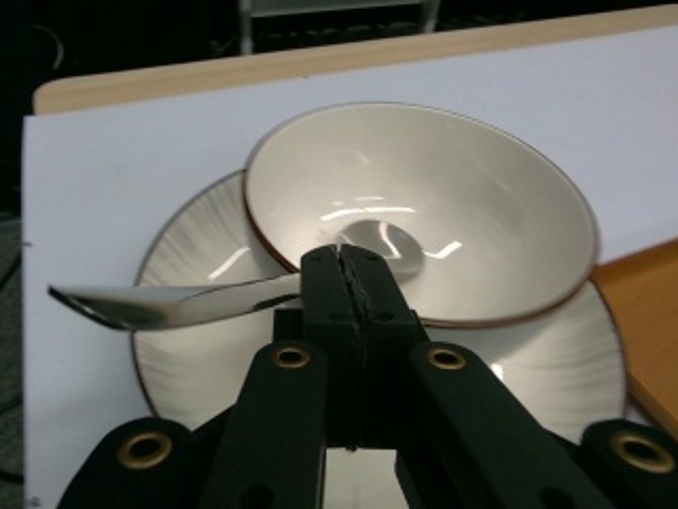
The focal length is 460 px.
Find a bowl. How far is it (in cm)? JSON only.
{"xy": [399, 166], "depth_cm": 19.9}
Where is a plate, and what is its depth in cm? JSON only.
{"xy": [551, 355], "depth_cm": 17.5}
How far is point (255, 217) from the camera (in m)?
0.140
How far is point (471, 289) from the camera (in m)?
0.183
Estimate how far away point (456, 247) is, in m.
0.194
